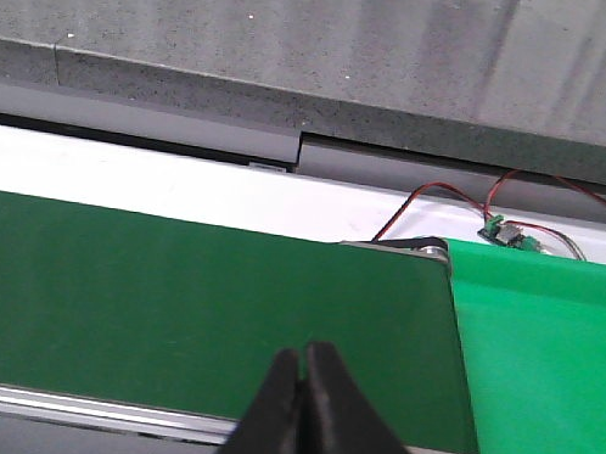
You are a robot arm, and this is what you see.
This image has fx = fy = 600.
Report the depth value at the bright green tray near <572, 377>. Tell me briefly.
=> Roughly 43.3 cm.
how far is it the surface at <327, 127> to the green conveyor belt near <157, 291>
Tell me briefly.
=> approx 25.6 cm
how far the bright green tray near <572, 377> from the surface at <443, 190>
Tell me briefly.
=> ~22.1 cm
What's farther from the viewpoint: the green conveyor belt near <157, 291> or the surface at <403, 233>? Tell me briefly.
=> the surface at <403, 233>
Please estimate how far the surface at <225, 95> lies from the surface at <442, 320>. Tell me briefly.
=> Roughly 28.7 cm in a straight line.
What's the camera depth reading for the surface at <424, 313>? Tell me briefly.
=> 37.1 cm from the camera.
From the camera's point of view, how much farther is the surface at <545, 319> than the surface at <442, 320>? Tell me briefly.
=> Approximately 11.1 cm.
